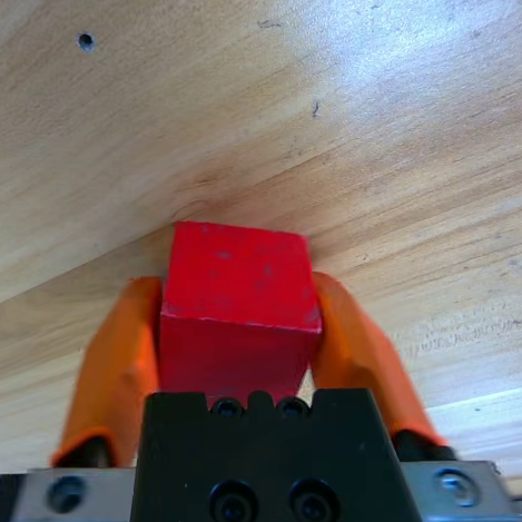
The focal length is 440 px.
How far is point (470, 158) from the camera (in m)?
0.117
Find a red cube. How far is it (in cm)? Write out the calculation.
Location: (240, 317)
Edge pixels: (161, 307), (320, 326)
Span in pixels = sqrt((320 - 161)**2 + (326 - 307)**2) = 160 px
True span ~ 4.1 cm
Distance = focal length * true span / span in pixels = 440 * 4.1 / 160 = 11.3 cm
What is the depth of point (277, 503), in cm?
6.1
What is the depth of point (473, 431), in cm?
20.5
